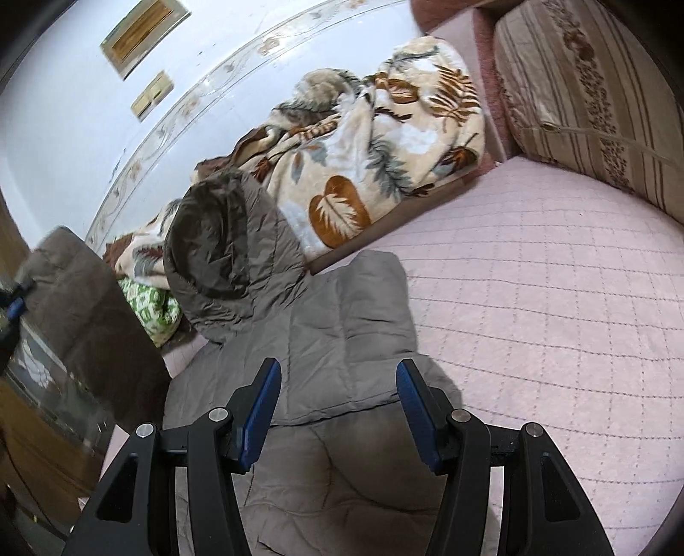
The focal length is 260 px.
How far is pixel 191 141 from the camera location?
2.026ft

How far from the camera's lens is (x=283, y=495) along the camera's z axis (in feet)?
0.570

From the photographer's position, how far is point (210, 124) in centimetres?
59.5

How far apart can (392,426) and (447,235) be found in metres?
0.285

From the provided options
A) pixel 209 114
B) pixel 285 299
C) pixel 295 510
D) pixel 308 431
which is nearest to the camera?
pixel 295 510

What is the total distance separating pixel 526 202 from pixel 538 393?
290mm

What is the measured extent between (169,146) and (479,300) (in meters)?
0.912

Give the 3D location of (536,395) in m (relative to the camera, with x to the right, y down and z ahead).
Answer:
(0.155, 0.078, 0.151)

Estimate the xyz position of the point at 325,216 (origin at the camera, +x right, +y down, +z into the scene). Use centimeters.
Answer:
(-2.2, -13.9, 45.3)

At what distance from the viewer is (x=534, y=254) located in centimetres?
23.8

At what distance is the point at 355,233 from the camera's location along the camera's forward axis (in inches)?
17.94

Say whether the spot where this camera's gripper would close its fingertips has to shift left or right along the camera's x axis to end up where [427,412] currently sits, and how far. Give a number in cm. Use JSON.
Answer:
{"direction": "right", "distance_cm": 2.8}

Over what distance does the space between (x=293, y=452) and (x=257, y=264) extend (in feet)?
0.972

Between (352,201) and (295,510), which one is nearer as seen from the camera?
(295,510)

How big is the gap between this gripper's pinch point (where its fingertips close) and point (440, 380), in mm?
106

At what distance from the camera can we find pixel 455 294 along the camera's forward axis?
0.275 m

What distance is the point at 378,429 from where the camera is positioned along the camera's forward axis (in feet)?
0.607

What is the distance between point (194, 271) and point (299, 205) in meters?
0.226

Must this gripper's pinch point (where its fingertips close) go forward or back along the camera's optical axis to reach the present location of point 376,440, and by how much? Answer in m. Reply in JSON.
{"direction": "forward", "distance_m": 0.048}

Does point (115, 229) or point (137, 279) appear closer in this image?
point (137, 279)

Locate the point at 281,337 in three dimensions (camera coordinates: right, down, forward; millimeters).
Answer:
(-69, 52, 316)

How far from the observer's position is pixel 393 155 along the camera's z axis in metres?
0.391

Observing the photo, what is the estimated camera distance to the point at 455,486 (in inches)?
1.79

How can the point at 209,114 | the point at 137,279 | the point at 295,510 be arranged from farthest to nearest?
the point at 209,114 → the point at 137,279 → the point at 295,510

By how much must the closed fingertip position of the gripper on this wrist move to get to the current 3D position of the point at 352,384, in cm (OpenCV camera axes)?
(1.1, 3.9, 8.5)

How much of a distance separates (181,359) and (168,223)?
0.370 metres
